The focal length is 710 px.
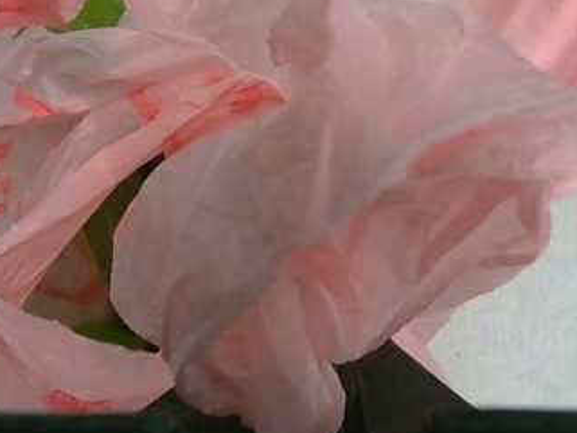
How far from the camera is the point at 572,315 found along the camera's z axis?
1.314ft

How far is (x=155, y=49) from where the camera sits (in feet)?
0.521

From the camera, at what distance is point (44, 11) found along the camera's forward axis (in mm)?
183

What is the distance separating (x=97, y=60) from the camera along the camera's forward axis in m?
0.160

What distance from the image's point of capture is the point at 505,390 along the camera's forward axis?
1.273 feet

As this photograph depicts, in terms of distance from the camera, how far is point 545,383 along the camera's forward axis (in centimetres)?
39.4

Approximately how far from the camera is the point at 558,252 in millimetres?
402

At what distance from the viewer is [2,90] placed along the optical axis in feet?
0.548
